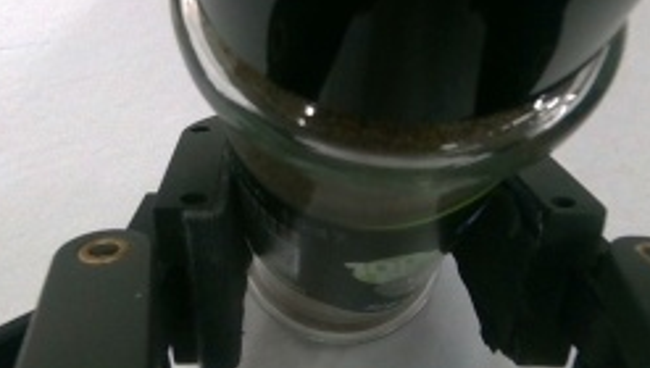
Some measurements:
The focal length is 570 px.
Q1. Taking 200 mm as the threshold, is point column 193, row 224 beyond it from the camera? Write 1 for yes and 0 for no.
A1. 0

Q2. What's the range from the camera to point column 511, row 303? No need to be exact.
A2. 7 cm

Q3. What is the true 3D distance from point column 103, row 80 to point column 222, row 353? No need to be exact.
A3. 10 cm

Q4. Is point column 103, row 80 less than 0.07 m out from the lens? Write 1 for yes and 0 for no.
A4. 0

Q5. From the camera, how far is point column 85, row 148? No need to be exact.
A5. 13 cm

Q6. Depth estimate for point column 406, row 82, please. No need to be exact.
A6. 4 cm

